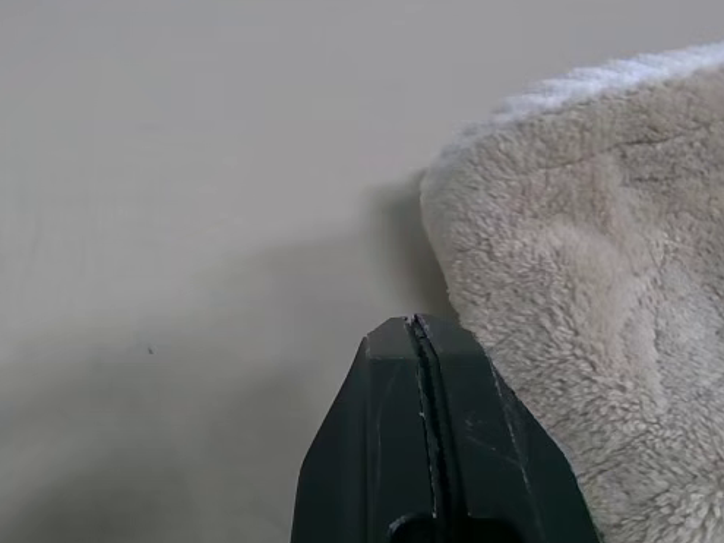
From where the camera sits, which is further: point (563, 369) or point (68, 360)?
point (68, 360)

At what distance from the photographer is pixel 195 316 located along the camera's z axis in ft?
0.534

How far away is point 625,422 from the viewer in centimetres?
10.5

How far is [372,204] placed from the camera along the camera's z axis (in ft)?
0.663

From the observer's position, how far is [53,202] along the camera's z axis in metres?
0.192

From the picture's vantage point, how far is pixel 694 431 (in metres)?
0.111

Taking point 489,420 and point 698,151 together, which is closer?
point 489,420

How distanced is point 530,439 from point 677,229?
9.5cm

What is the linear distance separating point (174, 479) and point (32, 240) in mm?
98

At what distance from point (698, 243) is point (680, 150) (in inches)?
0.89

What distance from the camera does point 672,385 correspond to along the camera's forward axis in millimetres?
115

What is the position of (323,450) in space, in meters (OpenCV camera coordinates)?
(-0.004, 0.021, 0.066)

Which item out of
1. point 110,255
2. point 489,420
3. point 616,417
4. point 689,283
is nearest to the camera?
point 489,420

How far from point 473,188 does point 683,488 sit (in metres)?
0.072

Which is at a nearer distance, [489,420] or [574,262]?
[489,420]

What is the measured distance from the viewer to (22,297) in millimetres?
162

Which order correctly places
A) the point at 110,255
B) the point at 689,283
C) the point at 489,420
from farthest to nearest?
1. the point at 110,255
2. the point at 689,283
3. the point at 489,420

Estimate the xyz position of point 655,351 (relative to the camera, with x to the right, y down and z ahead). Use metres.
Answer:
(0.061, 0.017, 0.119)

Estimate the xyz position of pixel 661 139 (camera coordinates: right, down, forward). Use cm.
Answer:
(6.9, -3.0, 13.2)

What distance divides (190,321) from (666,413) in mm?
119

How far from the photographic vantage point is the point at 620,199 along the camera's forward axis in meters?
0.129

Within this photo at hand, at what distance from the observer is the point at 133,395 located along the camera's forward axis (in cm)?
14.3
